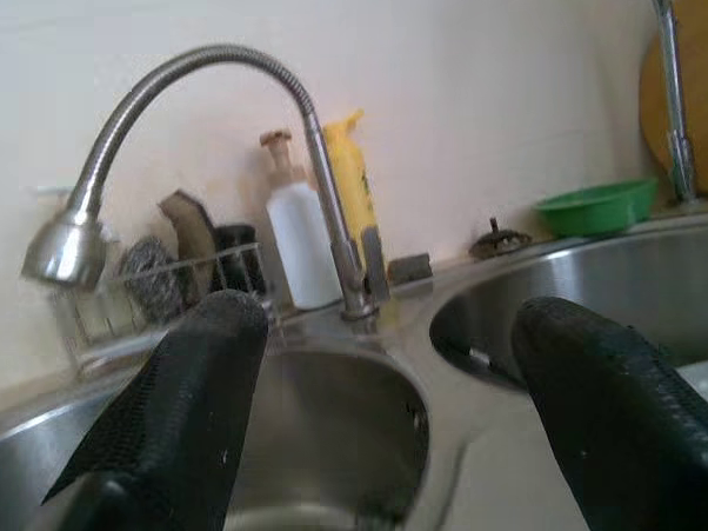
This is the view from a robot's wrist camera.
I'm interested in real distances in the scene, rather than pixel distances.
Query: How long would a straight line from the spot at (411, 298) to the spot at (328, 32) be?
Result: Roughly 32.2 centimeters.
Query: Based on this photo, what's the distance between the spot at (15, 477) and the spot at (699, 157)?
Result: It comes to 80.0 centimeters.
Query: The spot at (434, 374) to the spot at (319, 343), how far?
Result: I'd say 14.5 centimeters.
Query: Which lies at the greater depth: the spot at (319, 343) or the spot at (328, 32)?
Result: The spot at (328, 32) is further.
Query: how far away is the spot at (326, 38) from the camera in this shot
Result: The spot at (326, 38) sits about 55.3 centimeters away.
Query: Compute the depth of the spot at (699, 157) in camera coordinates.
Result: That's 59.9 centimeters.
